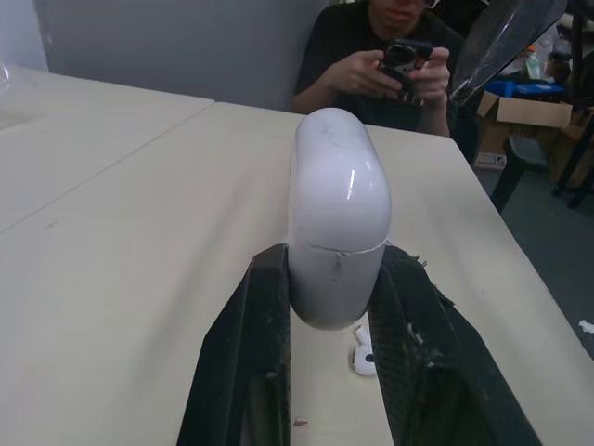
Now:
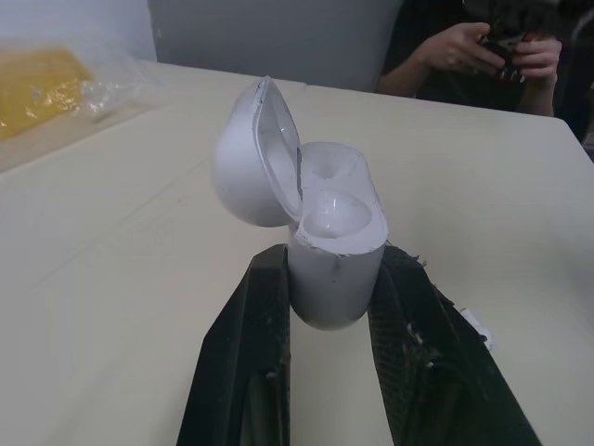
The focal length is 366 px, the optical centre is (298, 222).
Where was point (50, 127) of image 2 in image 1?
out of view
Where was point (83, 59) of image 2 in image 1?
out of view
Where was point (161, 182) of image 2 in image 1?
[40, 207]
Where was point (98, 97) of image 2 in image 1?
out of view
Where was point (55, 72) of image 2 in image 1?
out of view
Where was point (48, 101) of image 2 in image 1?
out of view
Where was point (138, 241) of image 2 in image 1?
[2, 279]
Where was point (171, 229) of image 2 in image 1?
[47, 263]
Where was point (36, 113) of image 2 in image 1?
out of view
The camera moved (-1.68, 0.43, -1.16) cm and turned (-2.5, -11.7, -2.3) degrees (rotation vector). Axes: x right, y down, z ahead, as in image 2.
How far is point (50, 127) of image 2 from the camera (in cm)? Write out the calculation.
Same point in image 1: out of view, so can't triangulate
Depth by eye ≈ 40.3 cm
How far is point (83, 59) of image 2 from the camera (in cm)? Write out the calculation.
Same point in image 1: out of view, so can't triangulate
Depth by eye ≈ 44.3 cm
